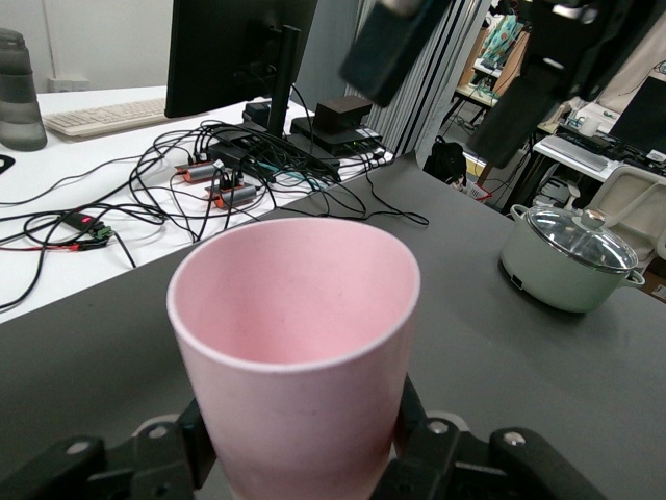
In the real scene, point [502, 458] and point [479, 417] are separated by 562 millimetres, point to point.
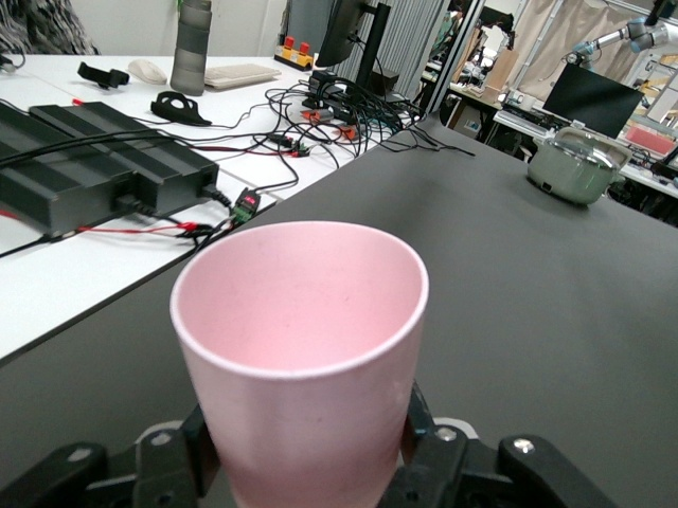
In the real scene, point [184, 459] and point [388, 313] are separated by 70 millimetres, point to point.
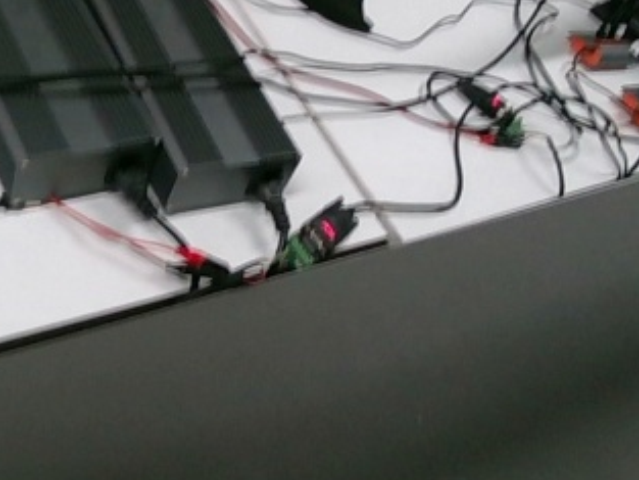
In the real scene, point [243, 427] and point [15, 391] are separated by 159 millimetres, point to point.
